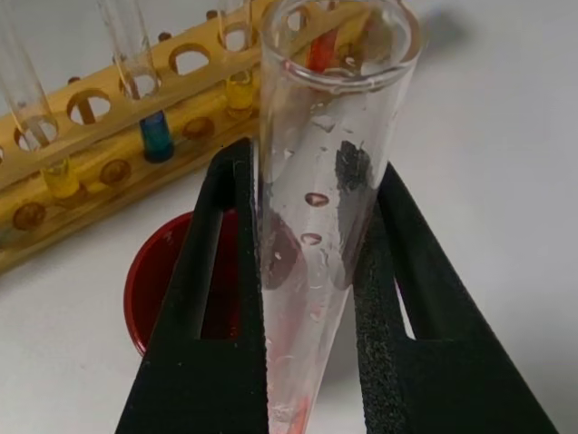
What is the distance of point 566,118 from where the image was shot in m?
0.406

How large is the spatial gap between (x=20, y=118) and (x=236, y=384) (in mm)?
230

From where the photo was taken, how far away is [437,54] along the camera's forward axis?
0.425m

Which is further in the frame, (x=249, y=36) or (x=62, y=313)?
(x=62, y=313)

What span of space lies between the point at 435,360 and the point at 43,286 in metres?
0.311

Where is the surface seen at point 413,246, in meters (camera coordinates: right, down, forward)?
(0.021, 0.005, 0.101)

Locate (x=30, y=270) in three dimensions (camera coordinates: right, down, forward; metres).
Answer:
(-0.157, 0.032, 0.345)

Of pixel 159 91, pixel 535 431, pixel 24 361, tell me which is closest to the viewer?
pixel 535 431

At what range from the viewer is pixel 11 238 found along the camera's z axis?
1.112ft

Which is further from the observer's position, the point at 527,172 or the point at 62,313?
the point at 527,172

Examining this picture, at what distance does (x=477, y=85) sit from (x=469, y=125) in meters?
0.035

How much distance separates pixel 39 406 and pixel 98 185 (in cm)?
13.0

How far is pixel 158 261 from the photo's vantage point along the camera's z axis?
26.5 cm

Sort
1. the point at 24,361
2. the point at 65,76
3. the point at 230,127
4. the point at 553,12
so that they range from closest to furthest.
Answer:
the point at 24,361 → the point at 230,127 → the point at 65,76 → the point at 553,12

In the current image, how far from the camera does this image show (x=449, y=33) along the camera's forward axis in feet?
1.428

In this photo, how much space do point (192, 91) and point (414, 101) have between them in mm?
172

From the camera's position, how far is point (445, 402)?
0.074m

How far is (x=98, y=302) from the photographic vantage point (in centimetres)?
33.9

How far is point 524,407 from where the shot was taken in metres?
0.074

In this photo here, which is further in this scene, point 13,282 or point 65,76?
point 65,76

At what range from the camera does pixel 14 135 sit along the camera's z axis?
28.5 centimetres

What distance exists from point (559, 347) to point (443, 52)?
21.4 centimetres

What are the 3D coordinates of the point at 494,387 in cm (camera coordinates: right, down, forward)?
(2.5, 2.1, 7.6)
